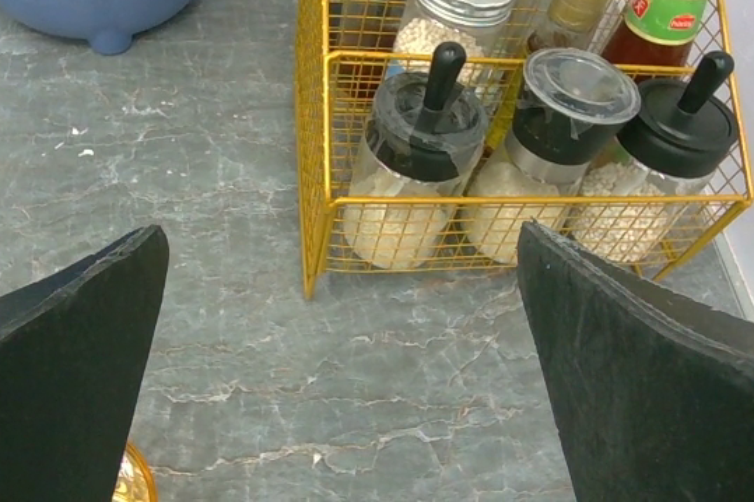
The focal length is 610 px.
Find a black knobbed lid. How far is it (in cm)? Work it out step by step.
Location: (428, 125)
Edge pixels: (401, 75), (464, 172)
Size in the image = sqrt((464 - 401)**2 + (172 - 75)**2) = 116 px
Real size ~ 6.3 cm
Depth = focal length * real size / size in the image = 610 * 6.3 / 116 = 33.1 cm
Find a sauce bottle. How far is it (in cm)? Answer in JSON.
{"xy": [651, 41], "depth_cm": 36.6}
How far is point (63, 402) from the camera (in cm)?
9.6
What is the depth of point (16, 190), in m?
0.428
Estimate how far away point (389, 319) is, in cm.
40.3
